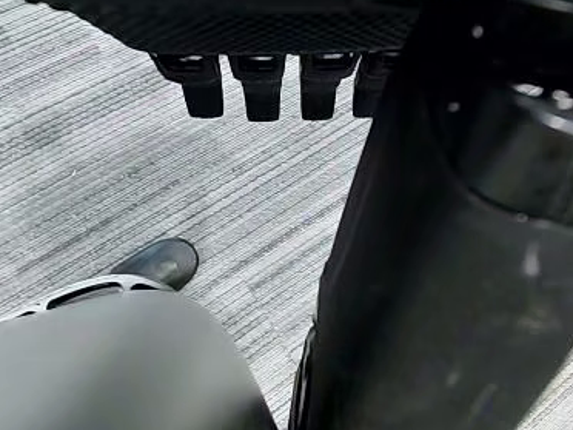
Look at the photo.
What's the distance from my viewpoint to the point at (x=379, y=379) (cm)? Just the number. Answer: 7.0
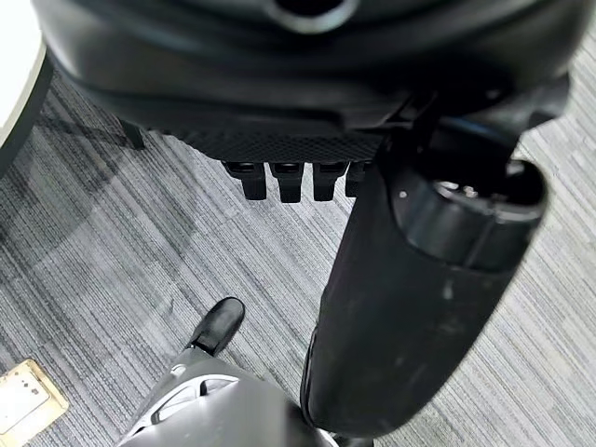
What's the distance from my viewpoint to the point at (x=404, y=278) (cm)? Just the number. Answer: 5.1
